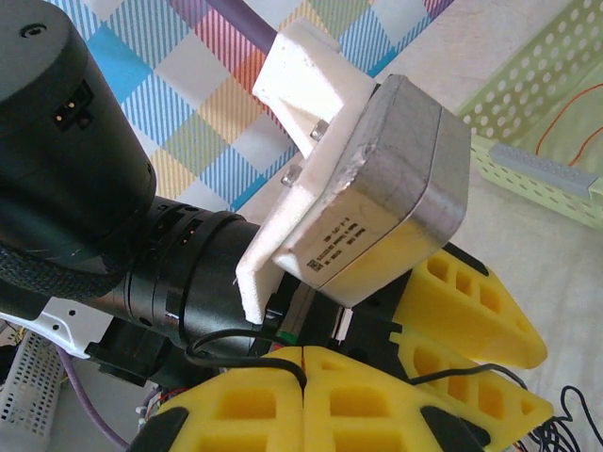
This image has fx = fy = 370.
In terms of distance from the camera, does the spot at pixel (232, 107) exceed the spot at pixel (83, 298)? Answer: yes
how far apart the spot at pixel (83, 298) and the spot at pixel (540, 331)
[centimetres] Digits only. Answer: 29.9
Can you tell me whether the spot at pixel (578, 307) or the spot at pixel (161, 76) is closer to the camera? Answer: spot at pixel (578, 307)
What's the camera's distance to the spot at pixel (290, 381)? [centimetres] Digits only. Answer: 7.2
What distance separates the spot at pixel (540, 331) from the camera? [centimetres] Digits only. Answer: 27.2
